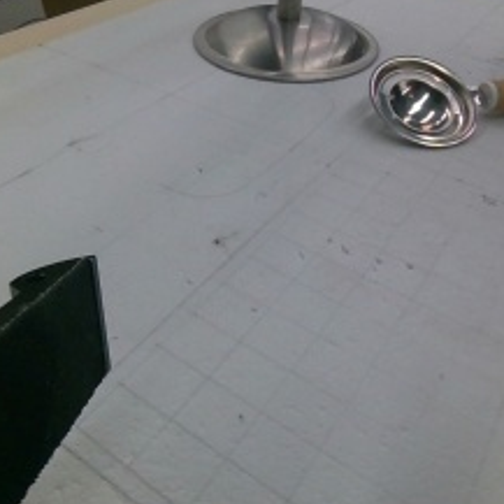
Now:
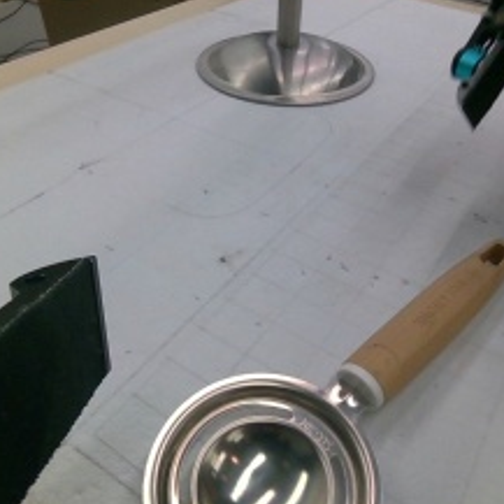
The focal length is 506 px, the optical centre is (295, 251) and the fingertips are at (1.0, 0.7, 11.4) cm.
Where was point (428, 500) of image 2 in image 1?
[433, 499]
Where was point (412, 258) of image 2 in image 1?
[417, 242]
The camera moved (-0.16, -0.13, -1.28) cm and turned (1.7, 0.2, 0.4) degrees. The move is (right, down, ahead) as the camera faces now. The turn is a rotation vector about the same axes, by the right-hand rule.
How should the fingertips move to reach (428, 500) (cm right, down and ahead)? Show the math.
In image 1: (433, 499)
Lens distortion: small
With the camera's turn undone = (433, 499) rotated by (-1.7, -0.2, -0.4) degrees = (435, 517)
Shift in y = 517 - 500 = 17 px
Pixels from centre = 517 - 251 = 266 px
Depth = (focal length · move down - pixels from centre · move ahead) / shift = (506 · (-0.13) - 266 · (-1.28)) / 17 = (-65.78 - (-340.48)) / 17 = 274.7 / 17 = 16.2 cm
Right of the camera = (x - centre x) · depth / focal length = (428 - 295) · 16.2 / 506 = 4.3 cm
Down from the camera = (y - centre y) · depth / focal length = (500 - 251) · 16.2 / 506 = 8.0 cm
Offset = (right, down, depth) - fingertips = (4.3, 8.0, 16.2) - (1.0, 0.7, 11.4) = (3.3, 7.3, 4.8) cm
Between the fingers? no
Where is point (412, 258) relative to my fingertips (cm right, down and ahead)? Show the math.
In image 1: (417, 242)
Lens distortion: small
With the camera's turn undone = (417, 242) rotated by (-1.7, -0.2, -0.4) degrees = (415, 256)
Shift in x = 415 - 412 = 3 px, too small to triangulate
Depth by eye ≈ 25.6 cm
Right of the camera = (x - centre x) · depth / focal length = (412 - 295) · 25.6 / 506 = 5.9 cm
Down from the camera = (y - centre y) · depth / focal length = (258 - 251) · 25.6 / 506 = 0.4 cm
Offset = (right, down, depth) - fingertips = (5.9, 0.4, 25.6) - (1.0, 0.7, 11.4) = (4.9, -0.3, 14.2) cm
Between the fingers? no
